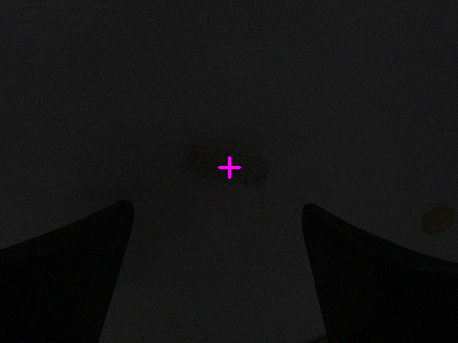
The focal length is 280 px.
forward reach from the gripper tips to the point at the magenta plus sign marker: 36 millimeters
